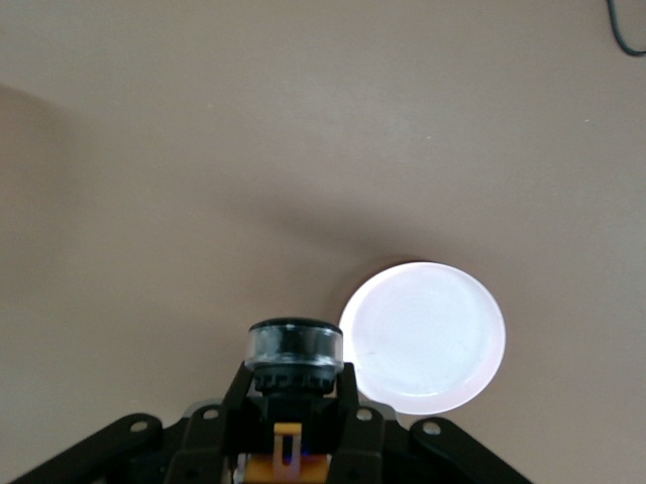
Depth reading at the switch at (294,355) (meters)?

Approximately 0.132 m.

Depth reading at the point at (316,300) (meters)?

Approximately 0.460 m.

Depth reading at the point at (627,239) (meters)?

Approximately 0.417 m.

Depth reading at the point at (551,109) (meters)?

Approximately 0.399 m.

Depth reading at the point at (518,174) (meters)?

Approximately 0.414 m.

Depth reading at the point at (71,291) (meters)?

Approximately 0.486 m.

